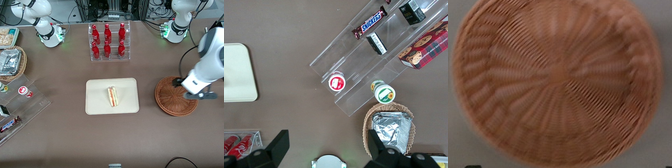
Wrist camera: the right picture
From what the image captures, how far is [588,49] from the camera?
459 mm

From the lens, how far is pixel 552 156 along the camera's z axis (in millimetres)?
492

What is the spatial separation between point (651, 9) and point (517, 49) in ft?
0.688

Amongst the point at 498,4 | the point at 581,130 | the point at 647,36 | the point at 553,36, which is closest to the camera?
the point at 647,36

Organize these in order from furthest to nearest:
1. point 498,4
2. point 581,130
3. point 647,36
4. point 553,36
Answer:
point 581,130
point 553,36
point 498,4
point 647,36

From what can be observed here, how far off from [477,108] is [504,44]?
0.103 m

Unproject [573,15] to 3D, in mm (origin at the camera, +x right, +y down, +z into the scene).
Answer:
(20, -99, 445)

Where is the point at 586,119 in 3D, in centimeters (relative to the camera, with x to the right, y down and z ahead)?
(4.3, 5.6, 49.5)

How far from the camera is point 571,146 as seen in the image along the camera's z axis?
49.6 cm

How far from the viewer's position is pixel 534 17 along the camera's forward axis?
0.455m

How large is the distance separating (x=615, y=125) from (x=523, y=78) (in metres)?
0.159

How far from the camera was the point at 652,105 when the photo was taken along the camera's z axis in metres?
0.421

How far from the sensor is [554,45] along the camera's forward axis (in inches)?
18.33

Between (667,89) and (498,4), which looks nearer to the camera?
(498,4)

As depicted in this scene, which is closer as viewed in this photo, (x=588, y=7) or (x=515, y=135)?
(x=588, y=7)

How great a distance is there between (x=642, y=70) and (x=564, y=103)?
137 millimetres

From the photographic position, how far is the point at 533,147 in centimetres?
50.0

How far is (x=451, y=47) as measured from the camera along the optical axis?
503mm

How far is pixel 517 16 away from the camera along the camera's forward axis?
1.497 ft

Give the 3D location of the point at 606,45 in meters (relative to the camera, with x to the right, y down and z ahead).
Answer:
(0.068, -0.058, 0.450)

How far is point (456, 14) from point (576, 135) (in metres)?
0.262

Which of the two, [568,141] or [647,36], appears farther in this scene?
[568,141]

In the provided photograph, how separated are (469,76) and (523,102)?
91mm
